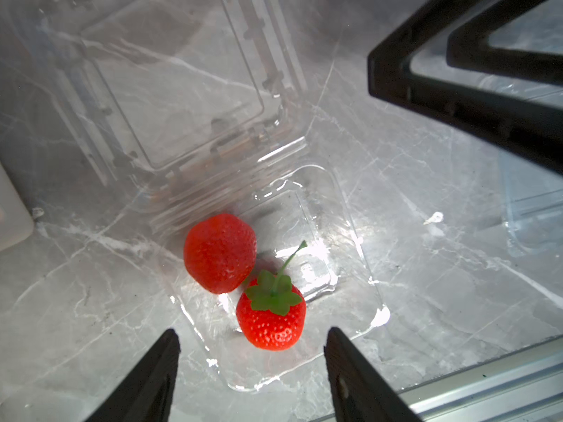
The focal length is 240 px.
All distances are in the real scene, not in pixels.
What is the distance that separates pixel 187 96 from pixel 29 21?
0.269 ft

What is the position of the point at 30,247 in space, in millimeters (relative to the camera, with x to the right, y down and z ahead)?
(-146, 20, 121)

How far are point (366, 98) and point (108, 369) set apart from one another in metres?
0.229

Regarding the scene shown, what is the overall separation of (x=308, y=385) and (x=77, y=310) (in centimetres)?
16.3

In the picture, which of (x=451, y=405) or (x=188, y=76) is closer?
(x=188, y=76)

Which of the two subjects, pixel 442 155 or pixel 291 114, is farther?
pixel 442 155

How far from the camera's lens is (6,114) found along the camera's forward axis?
10.7 cm

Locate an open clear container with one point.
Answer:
[362, 293]

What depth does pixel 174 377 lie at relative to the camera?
0.087 meters

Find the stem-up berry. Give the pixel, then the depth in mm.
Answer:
(270, 318), 124 mm

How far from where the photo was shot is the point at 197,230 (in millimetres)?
113

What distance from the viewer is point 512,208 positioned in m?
0.181

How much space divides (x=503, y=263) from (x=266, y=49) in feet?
0.699

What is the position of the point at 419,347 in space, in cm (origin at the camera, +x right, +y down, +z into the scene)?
(10.1, 9.5, 19.0)

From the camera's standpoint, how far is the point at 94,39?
0.110m

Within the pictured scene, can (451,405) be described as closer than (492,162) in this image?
No

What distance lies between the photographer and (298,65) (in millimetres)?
134

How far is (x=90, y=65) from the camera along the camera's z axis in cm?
11.2

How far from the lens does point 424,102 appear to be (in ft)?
0.297
